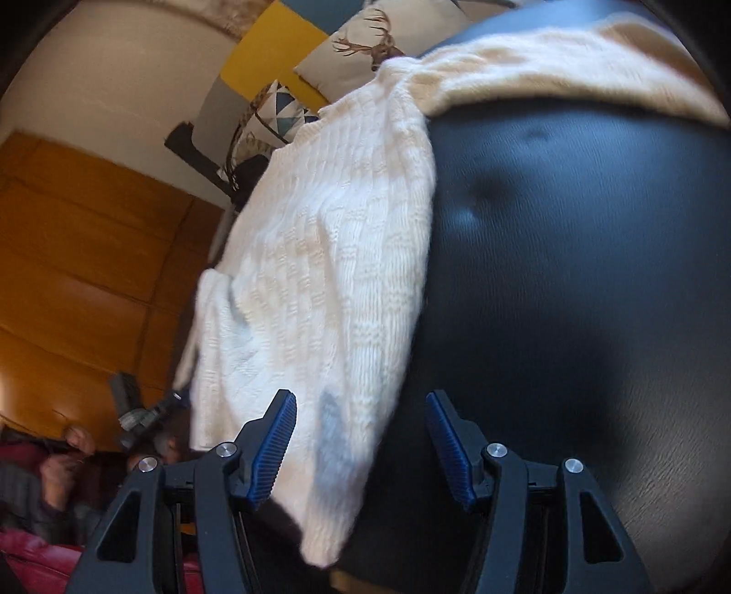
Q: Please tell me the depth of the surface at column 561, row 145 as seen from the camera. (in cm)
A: Around 10.6cm.
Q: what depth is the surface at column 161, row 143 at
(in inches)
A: Looks like 37.8in.
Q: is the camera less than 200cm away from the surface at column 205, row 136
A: yes
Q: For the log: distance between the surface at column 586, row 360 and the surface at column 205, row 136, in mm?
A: Straight line: 1276mm.
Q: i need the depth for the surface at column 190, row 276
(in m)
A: That's 1.344m.
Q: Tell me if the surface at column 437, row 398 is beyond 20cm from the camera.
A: no
